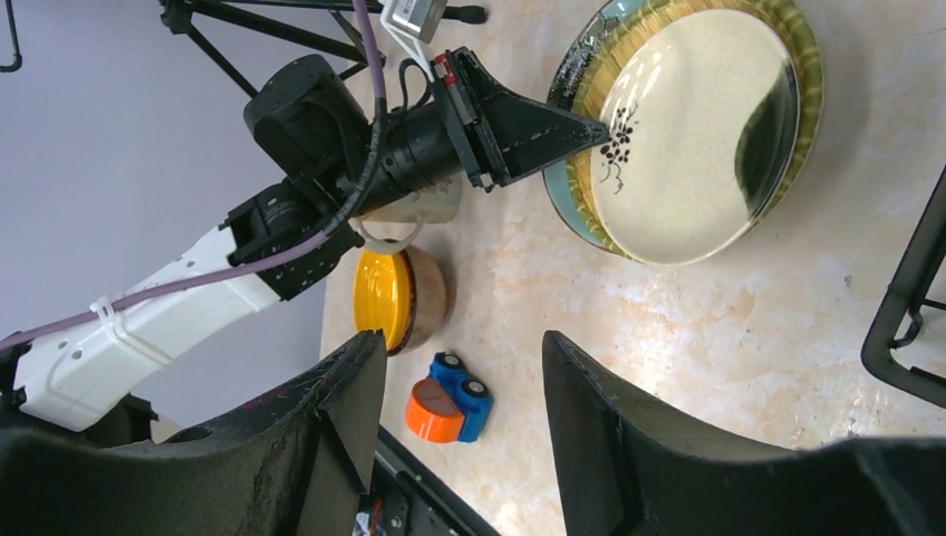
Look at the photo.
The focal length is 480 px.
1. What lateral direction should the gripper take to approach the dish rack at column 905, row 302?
right
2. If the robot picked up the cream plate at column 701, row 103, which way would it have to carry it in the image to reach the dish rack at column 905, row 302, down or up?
down
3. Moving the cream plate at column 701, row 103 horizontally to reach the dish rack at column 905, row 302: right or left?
right
